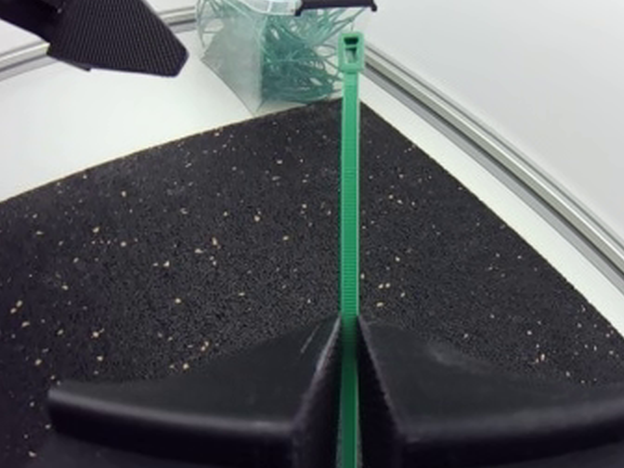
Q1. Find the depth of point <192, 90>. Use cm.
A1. Depth: 57.5 cm.

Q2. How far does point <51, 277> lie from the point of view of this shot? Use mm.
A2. Approximately 329 mm.

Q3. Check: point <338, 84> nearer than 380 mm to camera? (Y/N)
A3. N

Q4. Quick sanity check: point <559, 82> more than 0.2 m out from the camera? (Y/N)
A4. Y

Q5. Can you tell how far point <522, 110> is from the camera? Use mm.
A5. 515 mm, roughly.

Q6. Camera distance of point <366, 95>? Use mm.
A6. It's about 634 mm away.

